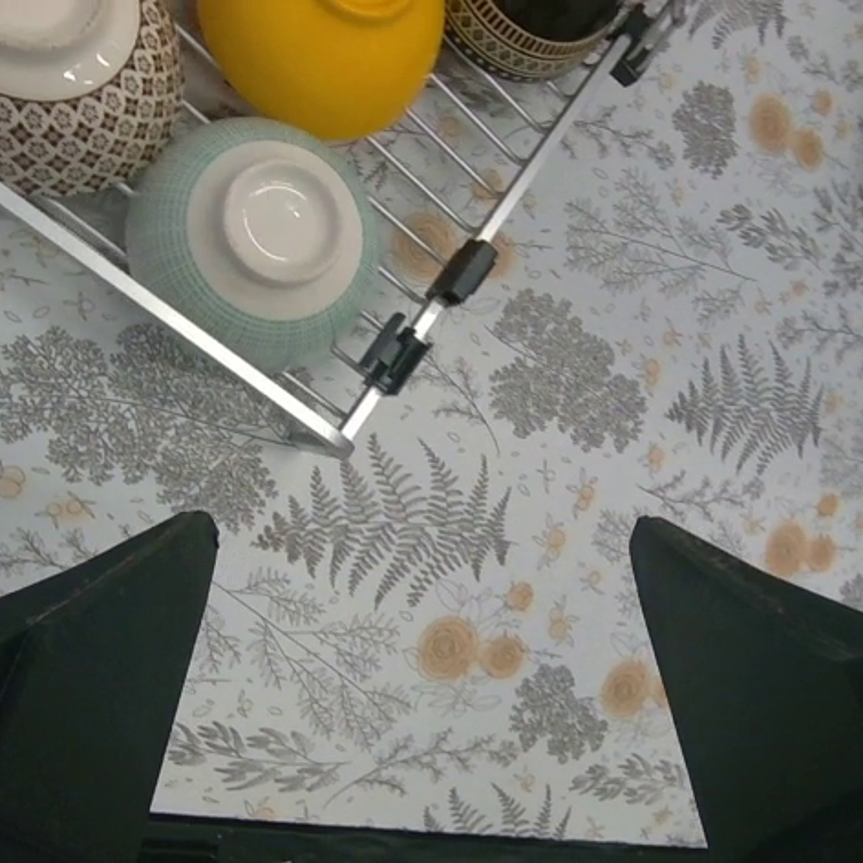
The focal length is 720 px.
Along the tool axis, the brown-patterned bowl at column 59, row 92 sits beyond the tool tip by 17.0 centimeters.
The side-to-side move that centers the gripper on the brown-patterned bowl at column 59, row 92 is 12.8 centimeters to the left.
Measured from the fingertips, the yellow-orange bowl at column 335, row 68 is 22.8 centimeters away.
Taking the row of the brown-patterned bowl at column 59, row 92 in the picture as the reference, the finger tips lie below it.
